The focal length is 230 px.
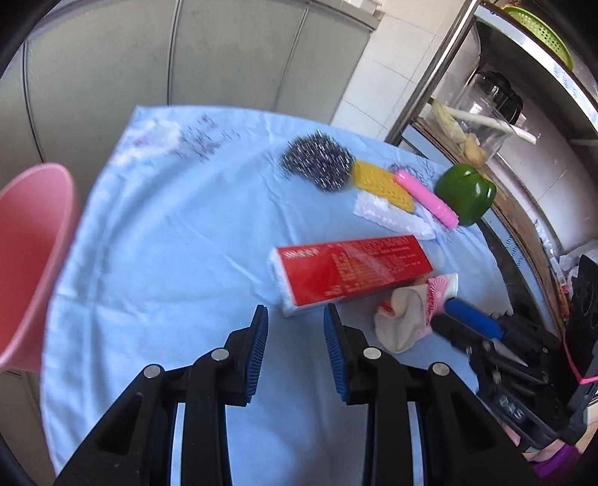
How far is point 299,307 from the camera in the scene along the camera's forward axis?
0.12 metres

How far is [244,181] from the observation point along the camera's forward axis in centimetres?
19.2

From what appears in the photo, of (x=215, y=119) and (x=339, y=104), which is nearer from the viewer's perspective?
(x=215, y=119)

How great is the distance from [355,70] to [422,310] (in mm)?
1046

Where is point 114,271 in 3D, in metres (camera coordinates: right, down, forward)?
(-0.121, 0.012, 0.116)

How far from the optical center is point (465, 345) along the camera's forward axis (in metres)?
0.12

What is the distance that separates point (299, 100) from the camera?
0.76 m

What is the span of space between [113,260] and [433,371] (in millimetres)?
184

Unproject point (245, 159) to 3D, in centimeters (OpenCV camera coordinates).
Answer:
(-5.1, -9.3, 20.8)

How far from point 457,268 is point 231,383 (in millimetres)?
271

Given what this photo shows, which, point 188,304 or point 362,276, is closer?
point 188,304

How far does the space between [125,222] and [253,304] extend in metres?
0.11

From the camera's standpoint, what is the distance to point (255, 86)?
0.59m

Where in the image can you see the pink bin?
(29,261)

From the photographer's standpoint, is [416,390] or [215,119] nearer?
[416,390]

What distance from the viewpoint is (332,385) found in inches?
4.94

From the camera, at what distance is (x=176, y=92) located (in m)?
0.44

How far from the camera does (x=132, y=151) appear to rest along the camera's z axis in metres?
0.17
